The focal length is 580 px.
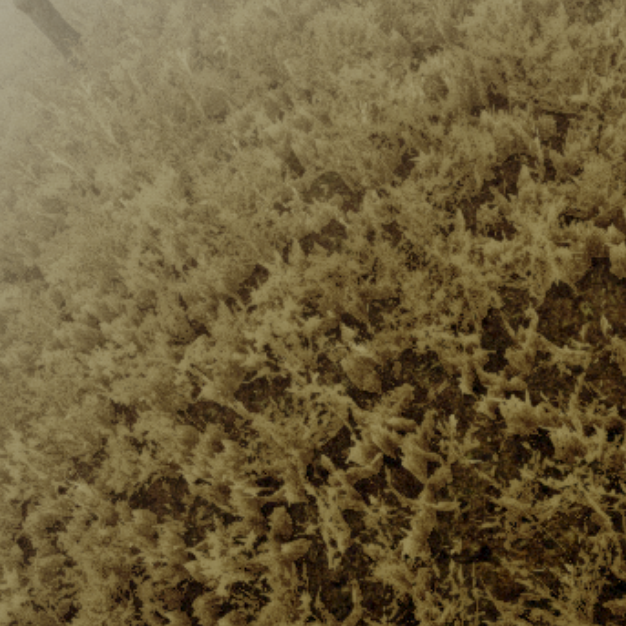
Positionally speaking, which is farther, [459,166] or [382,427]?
[459,166]

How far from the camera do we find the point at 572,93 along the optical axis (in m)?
4.36

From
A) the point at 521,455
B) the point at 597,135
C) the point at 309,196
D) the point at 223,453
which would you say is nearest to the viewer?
the point at 521,455

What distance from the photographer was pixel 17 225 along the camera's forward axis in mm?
6459

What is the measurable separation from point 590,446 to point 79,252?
473 centimetres

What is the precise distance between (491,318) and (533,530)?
1345 mm

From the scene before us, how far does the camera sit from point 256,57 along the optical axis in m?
5.94

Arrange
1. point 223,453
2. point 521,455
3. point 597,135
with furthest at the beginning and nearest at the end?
point 597,135 > point 223,453 > point 521,455

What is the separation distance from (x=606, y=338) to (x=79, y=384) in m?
3.90

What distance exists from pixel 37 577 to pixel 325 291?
9.87 ft

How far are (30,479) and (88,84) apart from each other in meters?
5.02

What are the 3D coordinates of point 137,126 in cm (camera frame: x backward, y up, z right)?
(-666, 222, -210)

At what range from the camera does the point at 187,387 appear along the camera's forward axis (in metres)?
4.59

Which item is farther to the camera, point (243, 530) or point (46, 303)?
point (46, 303)

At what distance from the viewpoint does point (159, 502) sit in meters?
4.42

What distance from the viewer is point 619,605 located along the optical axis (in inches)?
110

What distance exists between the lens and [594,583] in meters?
3.17

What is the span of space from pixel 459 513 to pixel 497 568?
0.33m

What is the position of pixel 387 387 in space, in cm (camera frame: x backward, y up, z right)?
(-411, -50, 47)

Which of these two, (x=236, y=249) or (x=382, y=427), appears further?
(x=236, y=249)

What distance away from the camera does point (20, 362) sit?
5652 millimetres

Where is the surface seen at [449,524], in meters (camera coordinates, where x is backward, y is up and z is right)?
(-3.55, -1.21, 0.75)

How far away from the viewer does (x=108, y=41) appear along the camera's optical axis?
25.0ft
